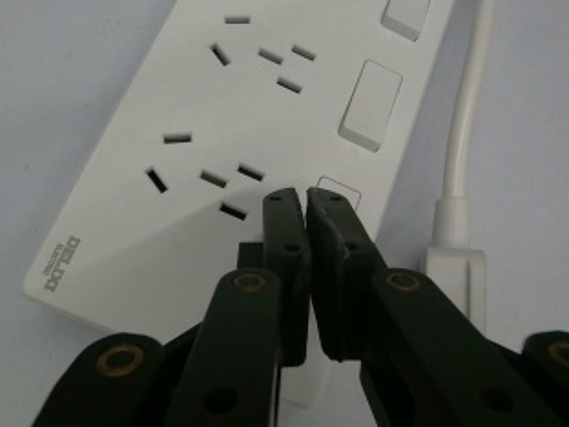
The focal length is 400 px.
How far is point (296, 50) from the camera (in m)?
0.126
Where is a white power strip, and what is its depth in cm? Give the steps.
Location: (270, 104)
Opposite edges: (129, 87), (379, 223)
Apparent span = √((379 - 129)² + (223 - 87)²) = 285 px
Real span ≈ 8.3 cm
Distance from the camera = focal length × real span / apparent span = 400 × 8.3 / 285 = 11.6 cm
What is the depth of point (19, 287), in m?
0.123
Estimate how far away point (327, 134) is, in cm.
12.0
